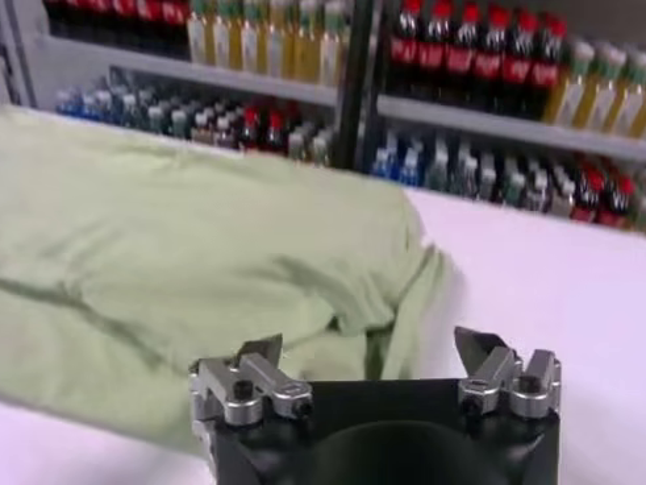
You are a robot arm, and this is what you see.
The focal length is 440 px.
Am I right that the surface at [178, 49] is closer to the camera than the surface at [1, 193], or not? Answer yes or no.
No
Am I right that the surface at [186, 65] is closer to the camera than the surface at [75, 444], or not? Answer yes or no.
No
what depth is the surface at [428, 92] at
[mm]
1121 mm or so.
The surface at [367, 81] is less than 500 mm from camera, true? Answer yes or no.
No
distance camera the surface at [340, 81]
[mm]
I'd estimate 1071 mm.
How far apart are the surface at [367, 81] and the surface at [186, 65] in real space, point to point (mm)?
About 508 mm.
Checking: how far is the surface at [1, 193] from the surface at [178, 49] (mm)?
It comes to 977 mm.
